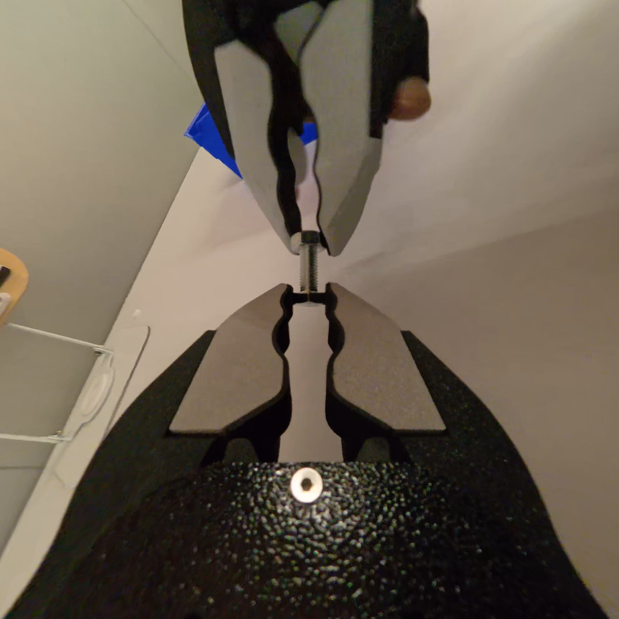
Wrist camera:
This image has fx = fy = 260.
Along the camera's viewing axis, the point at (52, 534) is 314 millimeters out.
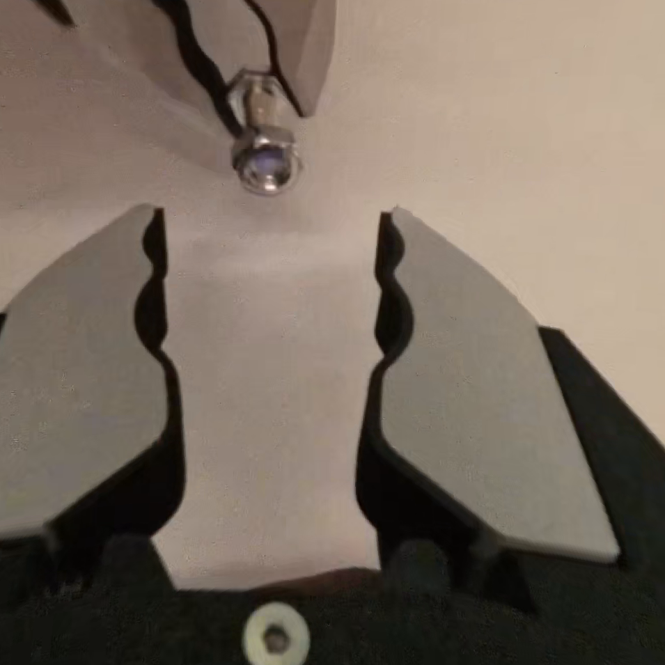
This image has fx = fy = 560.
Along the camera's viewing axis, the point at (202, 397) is 215 millimeters out.
